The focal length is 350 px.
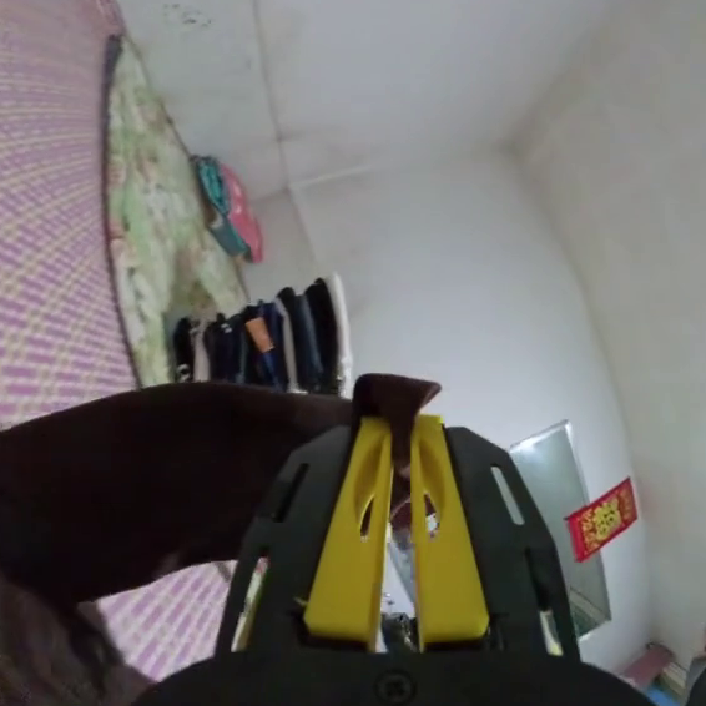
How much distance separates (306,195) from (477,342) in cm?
166.3

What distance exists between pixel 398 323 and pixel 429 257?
0.559 metres

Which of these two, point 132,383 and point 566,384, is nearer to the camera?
point 132,383

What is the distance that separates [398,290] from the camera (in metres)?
2.468

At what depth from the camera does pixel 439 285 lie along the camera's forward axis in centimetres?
249.0

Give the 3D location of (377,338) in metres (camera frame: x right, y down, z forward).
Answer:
(0.164, -0.099, 2.417)

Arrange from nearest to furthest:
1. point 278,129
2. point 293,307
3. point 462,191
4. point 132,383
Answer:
point 132,383 < point 293,307 < point 278,129 < point 462,191

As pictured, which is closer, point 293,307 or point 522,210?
point 293,307

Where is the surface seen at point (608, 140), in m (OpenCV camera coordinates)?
(1.633, -1.567, 1.782)

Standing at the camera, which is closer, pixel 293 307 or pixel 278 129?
pixel 293 307

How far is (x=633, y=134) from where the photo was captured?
1.575 m

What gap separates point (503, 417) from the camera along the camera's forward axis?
2.412m

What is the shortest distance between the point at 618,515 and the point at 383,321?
8.345 ft

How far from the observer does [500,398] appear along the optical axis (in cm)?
242.3

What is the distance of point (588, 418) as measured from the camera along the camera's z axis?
8.003 ft

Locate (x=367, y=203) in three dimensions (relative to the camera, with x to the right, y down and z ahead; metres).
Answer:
(0.078, -1.114, 2.538)

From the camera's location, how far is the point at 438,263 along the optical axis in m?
2.511

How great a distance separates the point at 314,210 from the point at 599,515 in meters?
3.266

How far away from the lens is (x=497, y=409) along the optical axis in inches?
95.00

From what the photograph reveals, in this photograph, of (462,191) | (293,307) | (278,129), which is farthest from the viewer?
(462,191)

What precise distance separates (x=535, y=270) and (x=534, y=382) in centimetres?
92.0

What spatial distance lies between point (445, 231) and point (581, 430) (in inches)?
77.00

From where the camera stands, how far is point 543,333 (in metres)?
2.496
